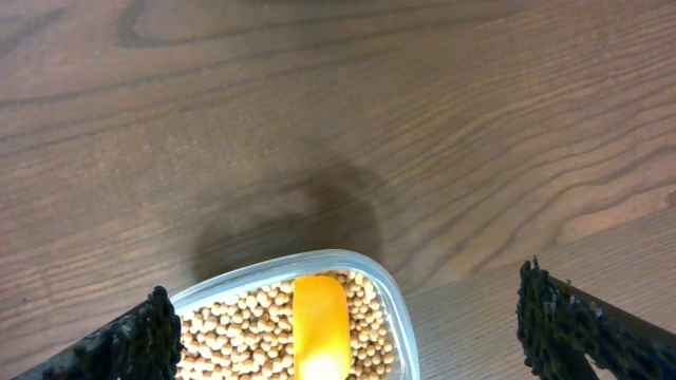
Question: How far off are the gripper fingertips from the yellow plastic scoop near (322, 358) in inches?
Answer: 4 inches.

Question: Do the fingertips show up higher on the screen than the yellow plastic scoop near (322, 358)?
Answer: Yes.

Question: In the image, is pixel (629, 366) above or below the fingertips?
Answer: Below.

